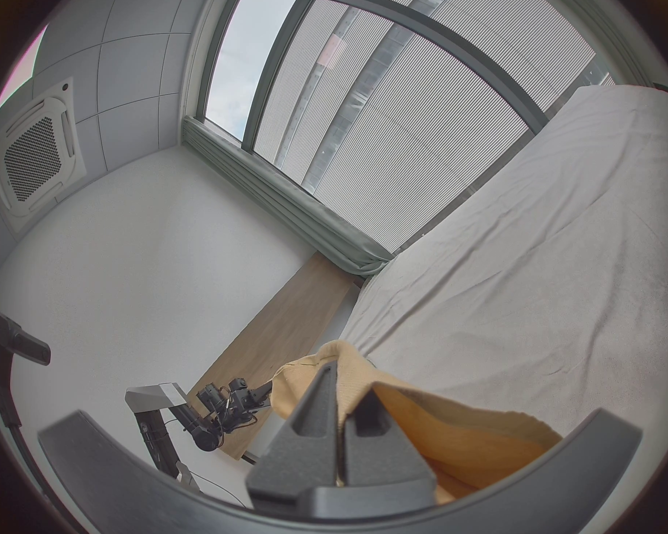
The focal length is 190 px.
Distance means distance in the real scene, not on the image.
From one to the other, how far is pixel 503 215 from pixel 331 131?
3.674 ft

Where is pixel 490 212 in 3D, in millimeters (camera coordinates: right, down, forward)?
(616, -214, 586)

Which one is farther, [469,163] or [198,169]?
[198,169]

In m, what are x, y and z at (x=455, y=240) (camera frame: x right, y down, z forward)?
(0.520, -0.112, 0.715)

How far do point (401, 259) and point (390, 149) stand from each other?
0.70 m

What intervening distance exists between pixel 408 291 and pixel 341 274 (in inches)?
29.49

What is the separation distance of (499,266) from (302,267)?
3.932 ft

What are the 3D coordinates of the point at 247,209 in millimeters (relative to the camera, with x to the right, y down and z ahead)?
(-756, -498, 1523)

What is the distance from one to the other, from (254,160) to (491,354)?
1.78m

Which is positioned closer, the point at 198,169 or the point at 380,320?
the point at 380,320

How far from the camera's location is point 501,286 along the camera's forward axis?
36.3cm

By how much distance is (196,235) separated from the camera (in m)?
1.20

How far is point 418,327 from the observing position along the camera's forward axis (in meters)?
0.56

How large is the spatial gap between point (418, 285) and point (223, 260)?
4.007 feet

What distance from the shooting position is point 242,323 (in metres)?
1.04

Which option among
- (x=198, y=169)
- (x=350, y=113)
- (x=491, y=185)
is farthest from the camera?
(x=198, y=169)

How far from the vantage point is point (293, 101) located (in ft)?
3.47

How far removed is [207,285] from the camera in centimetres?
106.9

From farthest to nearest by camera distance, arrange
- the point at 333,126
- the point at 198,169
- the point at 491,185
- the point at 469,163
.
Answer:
the point at 198,169 → the point at 333,126 → the point at 469,163 → the point at 491,185

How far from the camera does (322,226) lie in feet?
4.61

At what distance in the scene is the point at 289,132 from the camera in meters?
1.22

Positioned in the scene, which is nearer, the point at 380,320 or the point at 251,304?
the point at 380,320

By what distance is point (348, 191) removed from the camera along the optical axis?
4.249 feet
